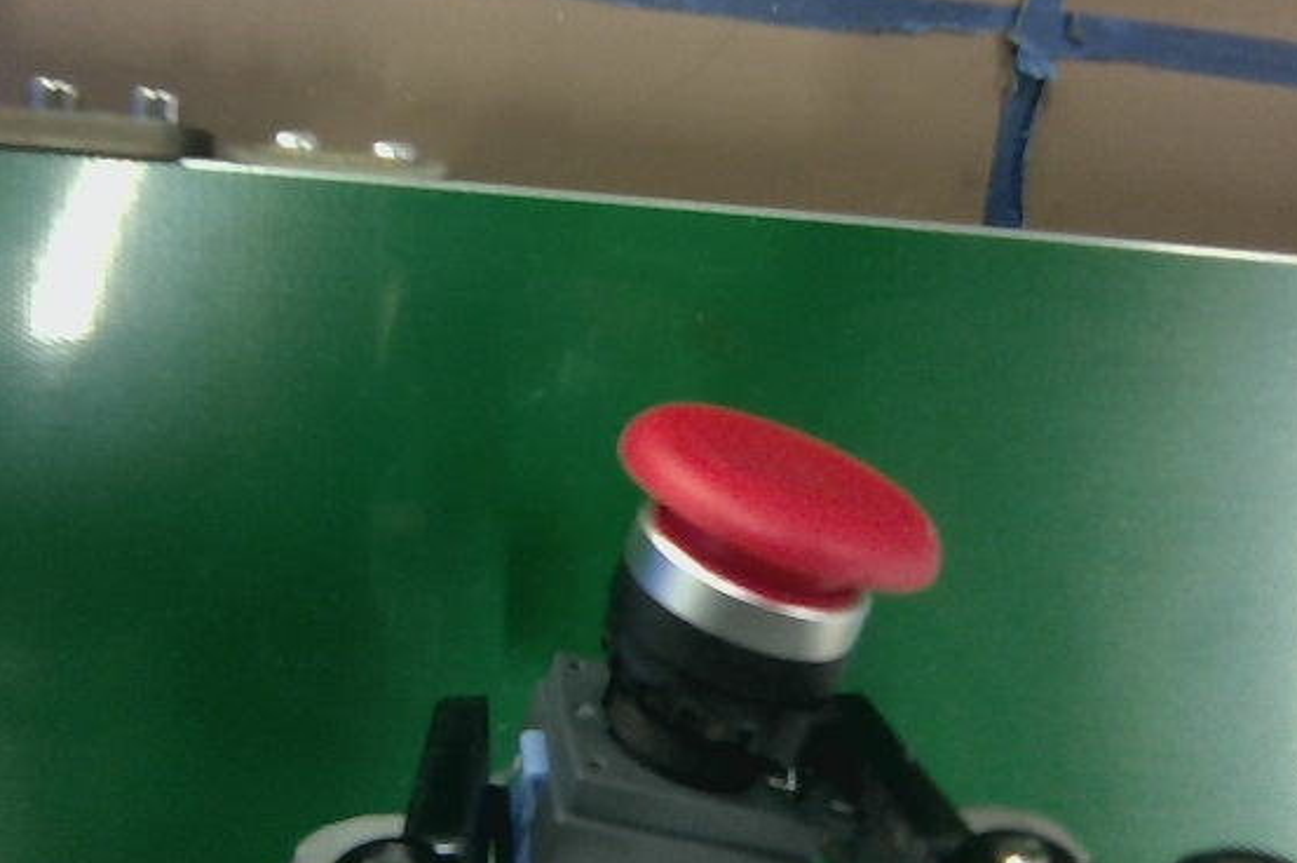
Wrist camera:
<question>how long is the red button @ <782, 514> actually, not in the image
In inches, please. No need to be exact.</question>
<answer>2</answer>
